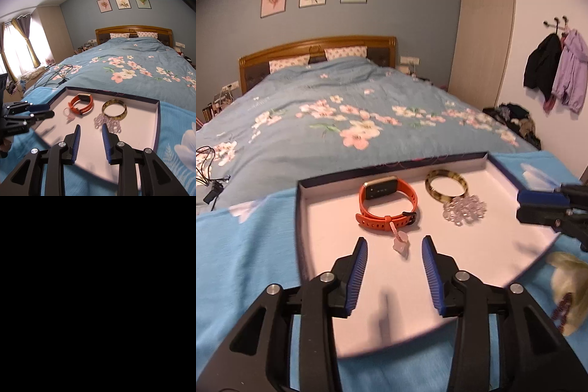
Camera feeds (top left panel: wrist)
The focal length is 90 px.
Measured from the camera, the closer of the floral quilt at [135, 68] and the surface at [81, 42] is the floral quilt at [135, 68].
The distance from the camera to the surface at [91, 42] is 223.0 centimeters.
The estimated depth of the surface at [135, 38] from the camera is 143.0 centimeters.
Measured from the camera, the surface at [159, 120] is 14.7 centimeters away.
